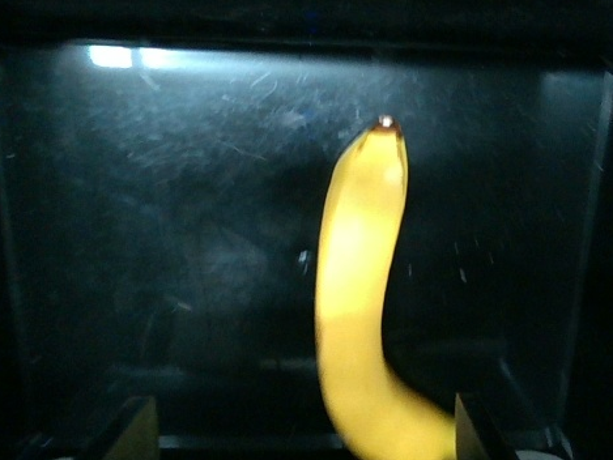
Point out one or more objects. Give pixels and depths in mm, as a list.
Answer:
- banana (364, 289): 228 mm

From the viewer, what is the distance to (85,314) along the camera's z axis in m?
0.273

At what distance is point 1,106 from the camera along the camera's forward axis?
0.246 m

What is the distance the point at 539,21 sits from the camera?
0.168 m

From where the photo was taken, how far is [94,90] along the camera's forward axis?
0.796 ft

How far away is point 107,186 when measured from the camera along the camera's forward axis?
25.5 cm

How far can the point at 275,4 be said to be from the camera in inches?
6.57

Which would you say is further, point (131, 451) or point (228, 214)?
point (228, 214)

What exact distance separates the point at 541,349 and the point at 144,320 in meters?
0.217

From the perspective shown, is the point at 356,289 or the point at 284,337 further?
the point at 284,337

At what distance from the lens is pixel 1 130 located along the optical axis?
0.249 m

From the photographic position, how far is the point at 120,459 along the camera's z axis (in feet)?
0.424

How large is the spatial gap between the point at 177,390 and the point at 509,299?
187mm

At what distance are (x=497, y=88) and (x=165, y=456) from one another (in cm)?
26.1

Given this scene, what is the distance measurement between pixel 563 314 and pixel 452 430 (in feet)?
0.288

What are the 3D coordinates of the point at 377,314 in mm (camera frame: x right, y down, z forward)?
(33, 39, 234)

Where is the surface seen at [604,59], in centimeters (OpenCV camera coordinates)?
(14.4, -8.2, 23.2)

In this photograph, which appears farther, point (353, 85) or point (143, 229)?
point (143, 229)
